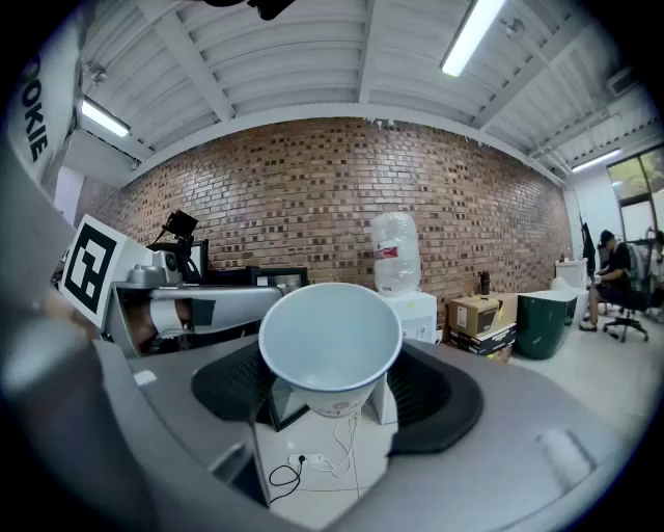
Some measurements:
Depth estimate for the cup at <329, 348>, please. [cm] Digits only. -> 10
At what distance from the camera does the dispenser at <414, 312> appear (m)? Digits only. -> 0.72
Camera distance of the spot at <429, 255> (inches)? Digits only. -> 46
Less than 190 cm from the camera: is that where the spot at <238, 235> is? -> yep
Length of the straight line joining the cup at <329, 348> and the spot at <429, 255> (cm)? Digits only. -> 132
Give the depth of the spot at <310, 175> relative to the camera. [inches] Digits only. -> 46
